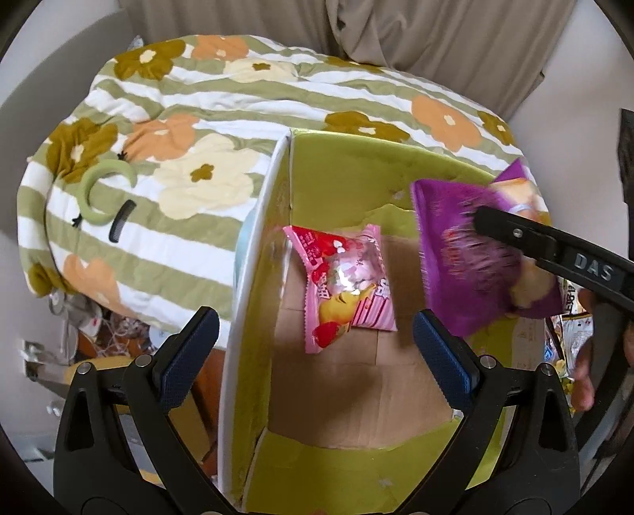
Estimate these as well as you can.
- How far off is pixel <394, 173> from whoever took this picture (centimeters)? Number only.
= 22.7
- Do you think pixel <515, 252> or pixel <384, 36> is closer to the camera?
= pixel <515, 252>
- Which object lies further away from the lens, pixel <524, 205> or pixel <403, 267>?
= pixel <403, 267>
- Which would the camera see as farther away: pixel <130, 236> or pixel <237, 39>?
= pixel <237, 39>
